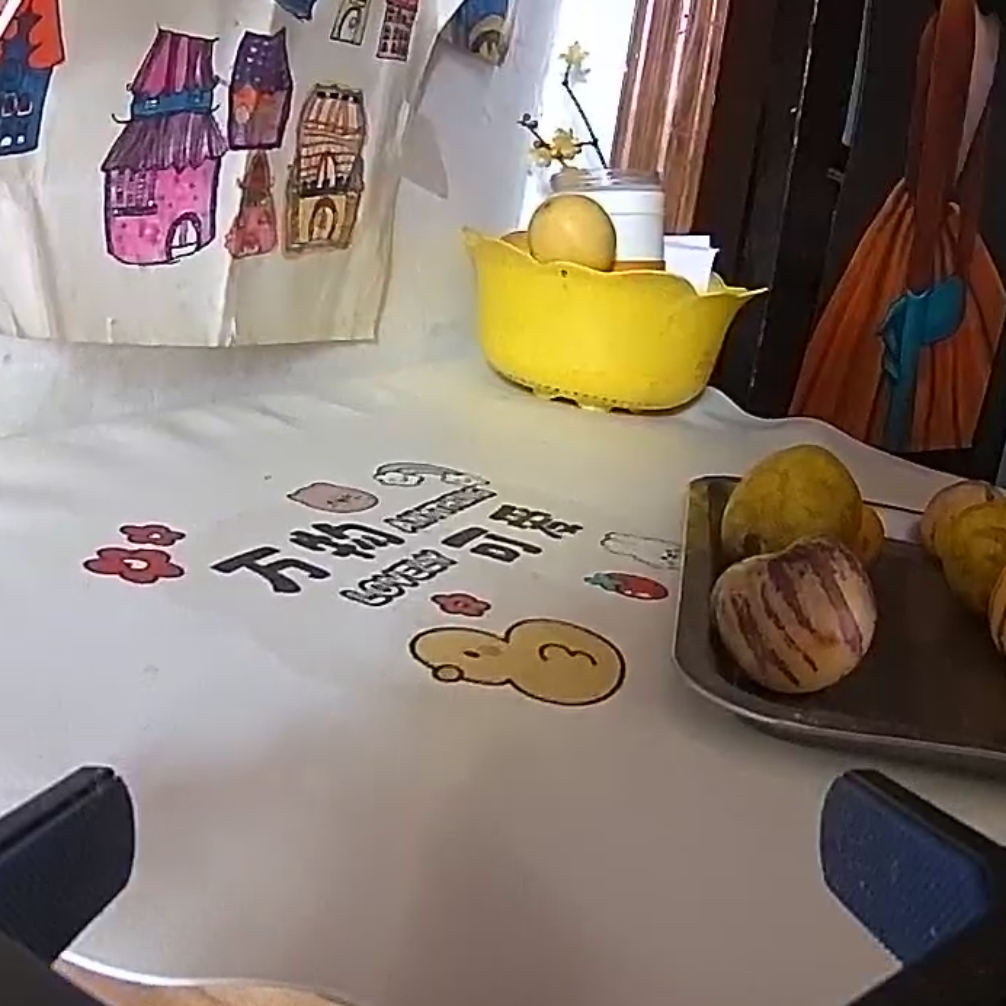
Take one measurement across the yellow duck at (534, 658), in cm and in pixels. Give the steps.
True size ~ 6.3 cm
Edges: (417, 635), (626, 676)
Size in the image = sqrt((626 - 417)**2 + (676 - 635)**2) = 213 px
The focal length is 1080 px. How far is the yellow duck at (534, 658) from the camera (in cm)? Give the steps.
Depth = focal length * true size / size in the image = 1080 * 6.3 / 213 = 31.9 cm
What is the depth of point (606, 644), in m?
0.341
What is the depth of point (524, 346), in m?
0.721
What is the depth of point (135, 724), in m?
0.238
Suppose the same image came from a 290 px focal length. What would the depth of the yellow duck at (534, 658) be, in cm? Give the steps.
Depth = focal length * true size / size in the image = 290 * 6.3 / 213 = 8.6 cm
